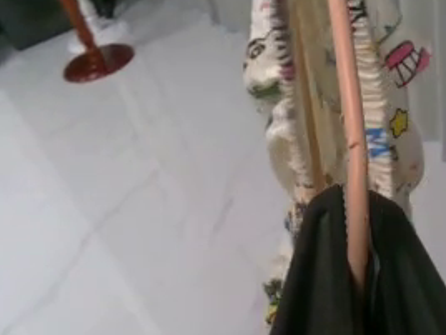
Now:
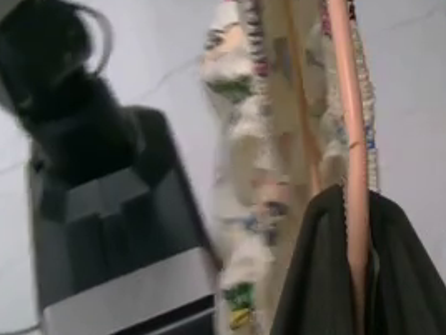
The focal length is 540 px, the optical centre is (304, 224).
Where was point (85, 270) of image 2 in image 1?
out of view
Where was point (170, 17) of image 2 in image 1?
[71, 180]
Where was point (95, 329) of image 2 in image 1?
out of view
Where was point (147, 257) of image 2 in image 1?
out of view
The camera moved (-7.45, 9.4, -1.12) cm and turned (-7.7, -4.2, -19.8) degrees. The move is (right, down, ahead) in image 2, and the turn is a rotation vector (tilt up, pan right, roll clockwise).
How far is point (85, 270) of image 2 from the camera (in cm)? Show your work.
Same point in image 1: out of view, so can't triangulate
Depth by eye ≈ 45.6 cm
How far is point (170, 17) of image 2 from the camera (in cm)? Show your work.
Same point in image 1: (71, 180)
Lens distortion: small
Without the rotation = (71, 180) rotated by (7.7, 4.2, 19.8) degrees = (151, 39)
Parallax in y = 39 − 17 = 22 px
Pixels from centre = 39 − 224 = -185 px
Depth = (focal length × move down − pixels from centre × move ahead) / parallax = (540 × 9.4 − (-185) × (-1.12)) / 22 = (5076 − 207.2) / 22 = 4868.8 / 22 = 221.3 cm
